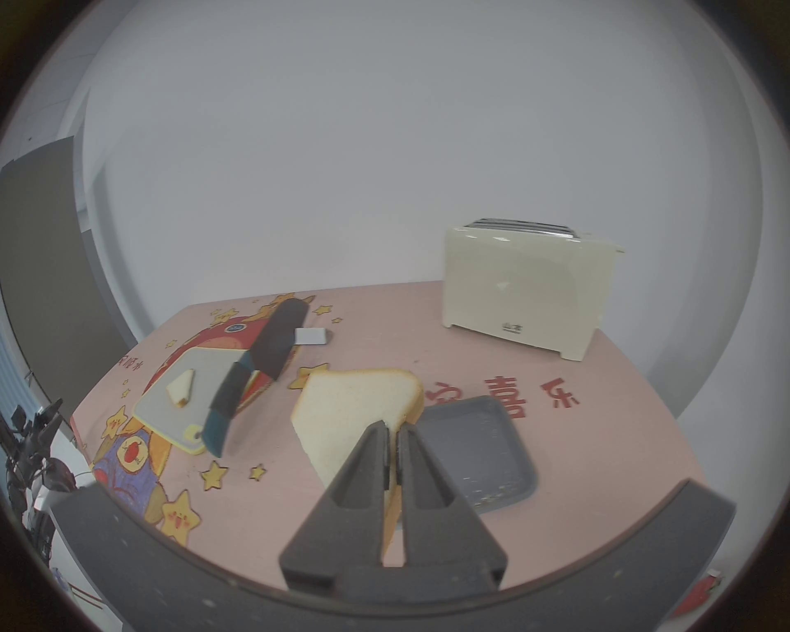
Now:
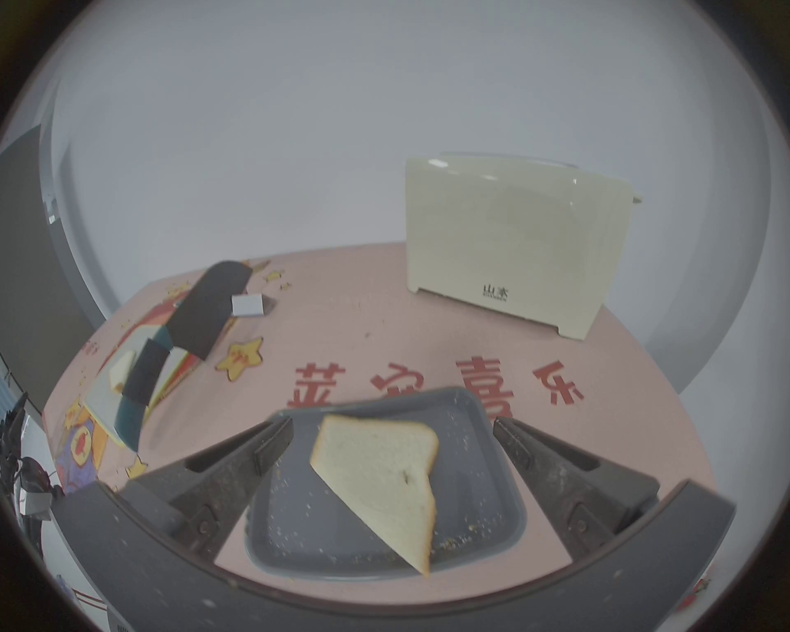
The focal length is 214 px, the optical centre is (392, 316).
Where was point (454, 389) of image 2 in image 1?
[484, 398]
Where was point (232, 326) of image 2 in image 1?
[296, 353]
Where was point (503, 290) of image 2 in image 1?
[517, 326]
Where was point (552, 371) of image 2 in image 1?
[555, 385]
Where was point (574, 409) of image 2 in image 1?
[571, 411]
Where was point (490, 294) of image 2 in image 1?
[508, 329]
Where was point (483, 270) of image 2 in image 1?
[502, 311]
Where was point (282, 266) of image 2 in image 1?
[329, 301]
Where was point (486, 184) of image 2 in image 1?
[504, 250]
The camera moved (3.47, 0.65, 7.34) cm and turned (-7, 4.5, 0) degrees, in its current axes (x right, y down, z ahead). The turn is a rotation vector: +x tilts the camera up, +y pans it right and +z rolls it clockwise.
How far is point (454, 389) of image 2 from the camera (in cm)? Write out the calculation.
In image 1: (484, 398)
Lens distortion: too large to triangulate
Depth by eye: about 14.7 cm
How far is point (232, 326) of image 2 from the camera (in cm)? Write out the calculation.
In image 1: (296, 353)
Lens distortion: too large to triangulate
Depth by eye: about 25.2 cm
